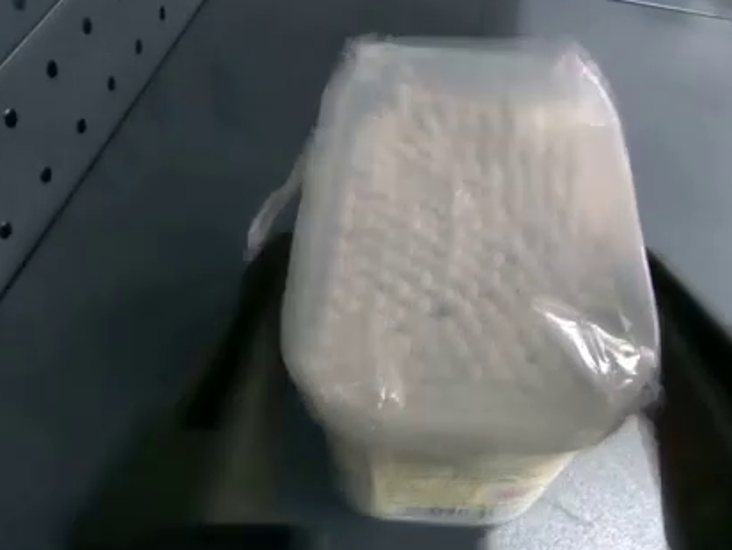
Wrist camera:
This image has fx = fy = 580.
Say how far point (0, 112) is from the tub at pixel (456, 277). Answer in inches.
Around 6.1 in.

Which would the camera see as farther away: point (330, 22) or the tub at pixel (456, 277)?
Point (330, 22).

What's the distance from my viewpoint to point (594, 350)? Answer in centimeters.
Around 9.8 cm.

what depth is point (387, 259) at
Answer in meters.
Around 0.110 m.

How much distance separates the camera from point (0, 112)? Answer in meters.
Around 0.182 m.

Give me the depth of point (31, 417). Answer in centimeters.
Around 17.6 cm.

